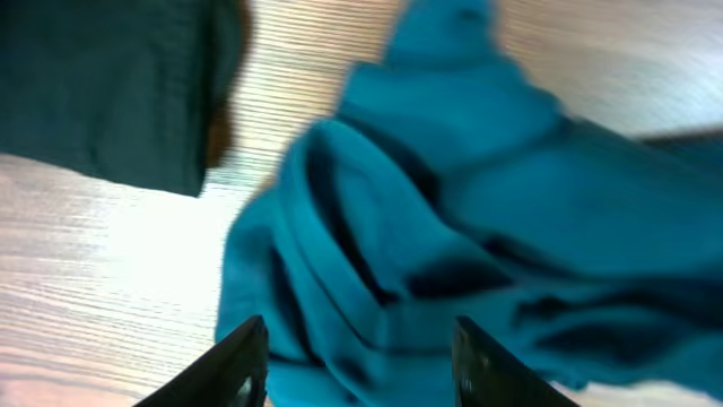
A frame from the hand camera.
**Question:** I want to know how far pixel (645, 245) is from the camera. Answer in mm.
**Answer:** 161 mm.

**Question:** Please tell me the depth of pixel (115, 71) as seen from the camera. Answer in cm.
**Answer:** 15.5 cm, roughly.

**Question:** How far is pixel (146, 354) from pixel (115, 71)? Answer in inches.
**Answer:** I get 8.8 in.

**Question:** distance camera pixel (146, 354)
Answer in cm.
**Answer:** Roughly 28.3 cm from the viewpoint.

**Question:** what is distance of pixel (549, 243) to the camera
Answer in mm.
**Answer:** It's roughly 161 mm from the lens.

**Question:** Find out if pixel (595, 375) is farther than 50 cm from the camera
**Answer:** No.

